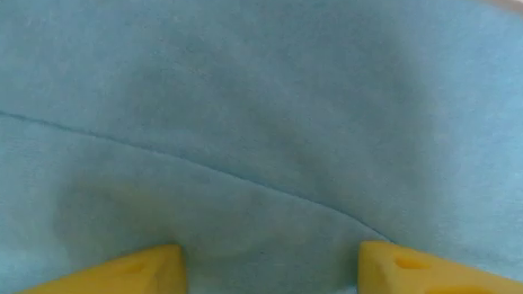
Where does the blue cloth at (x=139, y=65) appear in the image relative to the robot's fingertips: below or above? above
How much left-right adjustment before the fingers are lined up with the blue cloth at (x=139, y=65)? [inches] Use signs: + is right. -1
